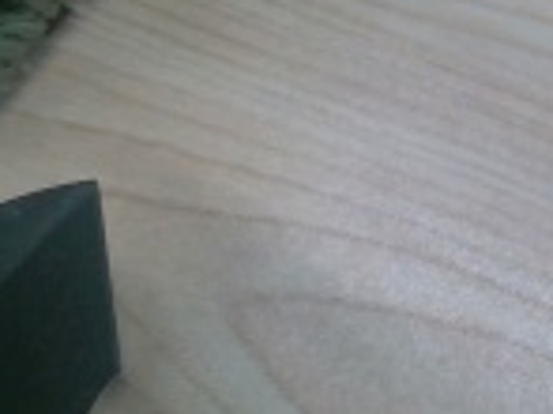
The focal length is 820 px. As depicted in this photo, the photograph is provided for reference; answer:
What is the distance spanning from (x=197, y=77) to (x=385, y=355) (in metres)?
0.05

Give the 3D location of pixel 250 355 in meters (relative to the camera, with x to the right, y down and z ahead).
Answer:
(-0.003, 0.018, 0.104)

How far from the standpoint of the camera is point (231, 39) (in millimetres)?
121

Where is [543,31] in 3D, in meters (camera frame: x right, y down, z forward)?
(0.038, -0.025, 0.112)

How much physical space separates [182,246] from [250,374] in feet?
0.06

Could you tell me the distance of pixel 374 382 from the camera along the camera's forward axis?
0.10m

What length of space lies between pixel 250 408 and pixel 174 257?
0.02 m

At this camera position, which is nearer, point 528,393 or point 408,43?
point 528,393

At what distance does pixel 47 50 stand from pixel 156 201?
0.03 meters

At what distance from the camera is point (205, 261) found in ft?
0.36

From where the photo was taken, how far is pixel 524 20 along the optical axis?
4.46 inches

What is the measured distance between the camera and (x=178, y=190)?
0.11 m

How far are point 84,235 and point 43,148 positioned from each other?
0.04 m

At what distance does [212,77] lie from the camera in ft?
0.39

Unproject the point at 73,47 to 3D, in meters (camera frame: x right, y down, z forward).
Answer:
(-0.029, -0.024, 0.126)

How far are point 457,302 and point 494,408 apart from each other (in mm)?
13

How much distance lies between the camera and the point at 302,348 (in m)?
0.10

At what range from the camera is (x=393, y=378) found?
9.9cm

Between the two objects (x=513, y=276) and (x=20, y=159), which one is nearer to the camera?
(x=513, y=276)

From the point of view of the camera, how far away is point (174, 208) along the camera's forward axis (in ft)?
0.37
